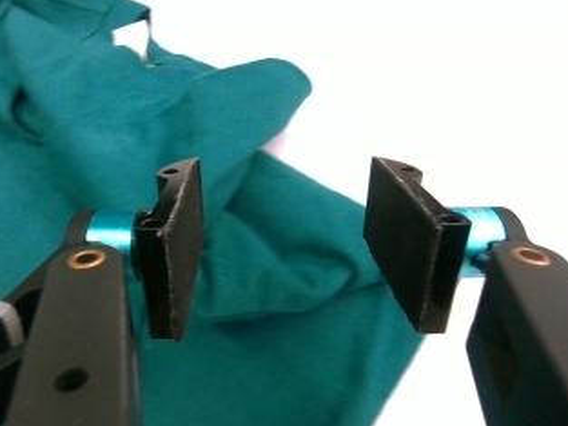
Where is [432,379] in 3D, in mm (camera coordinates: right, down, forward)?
(50, 56, 137)

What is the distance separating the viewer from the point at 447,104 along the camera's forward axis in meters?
0.221

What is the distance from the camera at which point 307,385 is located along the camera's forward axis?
5.05 inches

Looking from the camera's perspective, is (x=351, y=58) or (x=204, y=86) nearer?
(x=204, y=86)

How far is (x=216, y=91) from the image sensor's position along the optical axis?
0.196m

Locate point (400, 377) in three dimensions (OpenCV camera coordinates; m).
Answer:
(0.039, 0.056, 0.136)

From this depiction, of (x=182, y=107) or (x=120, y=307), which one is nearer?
(x=120, y=307)

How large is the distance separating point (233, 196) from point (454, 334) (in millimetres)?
102

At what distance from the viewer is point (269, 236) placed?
166mm

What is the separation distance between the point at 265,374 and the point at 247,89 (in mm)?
134

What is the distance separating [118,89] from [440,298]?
7.84 inches

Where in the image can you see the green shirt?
[6,131]

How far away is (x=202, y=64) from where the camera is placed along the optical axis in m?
0.234

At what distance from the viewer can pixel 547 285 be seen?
67mm

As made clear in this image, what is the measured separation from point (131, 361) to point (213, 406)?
0.092 m

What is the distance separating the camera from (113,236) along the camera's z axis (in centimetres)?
7.8

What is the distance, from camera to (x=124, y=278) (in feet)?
0.213

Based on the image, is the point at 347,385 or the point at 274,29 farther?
the point at 274,29
